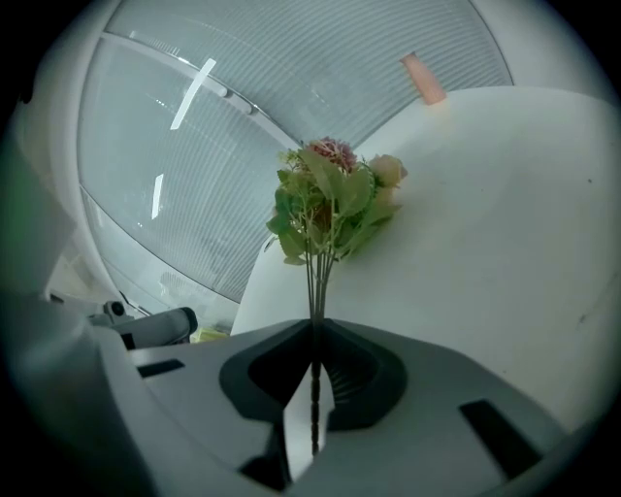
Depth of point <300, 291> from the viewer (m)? 0.220
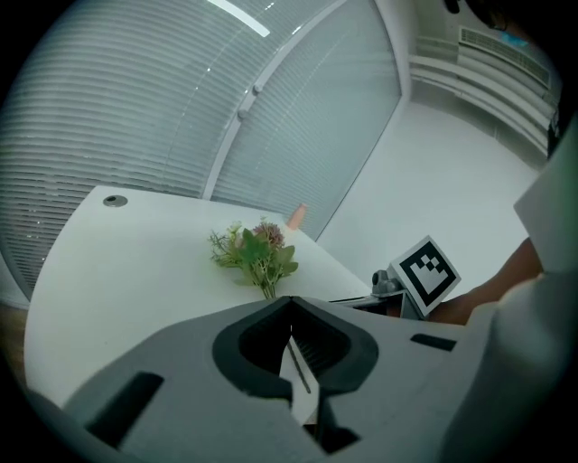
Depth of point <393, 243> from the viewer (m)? 1.040
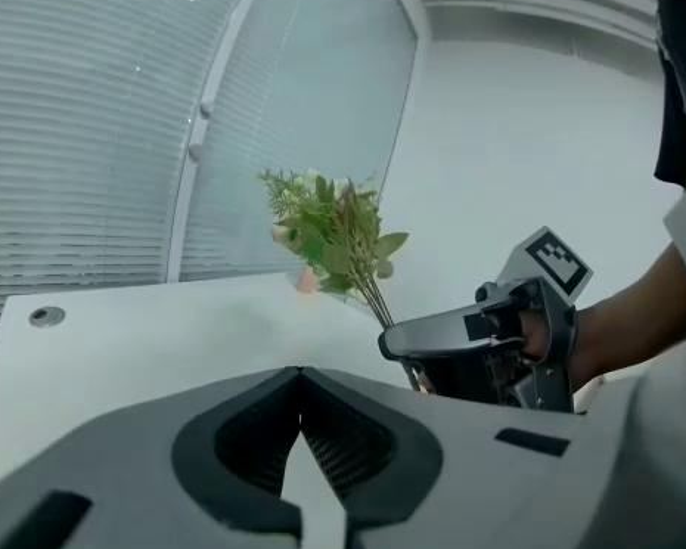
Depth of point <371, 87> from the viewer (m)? 0.865
